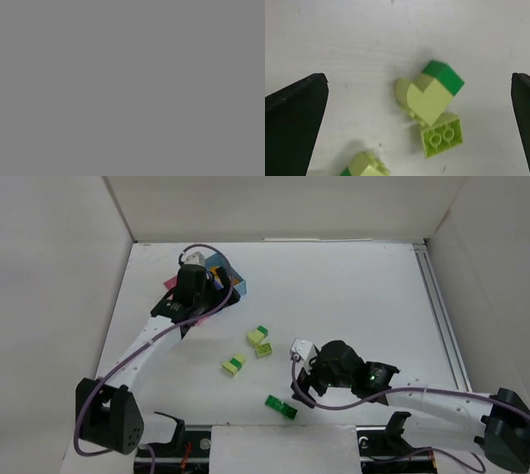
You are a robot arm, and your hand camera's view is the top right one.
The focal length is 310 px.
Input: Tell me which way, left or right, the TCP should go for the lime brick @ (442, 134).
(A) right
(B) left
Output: A
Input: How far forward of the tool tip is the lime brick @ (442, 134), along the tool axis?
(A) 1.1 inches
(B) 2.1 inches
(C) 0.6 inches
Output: B
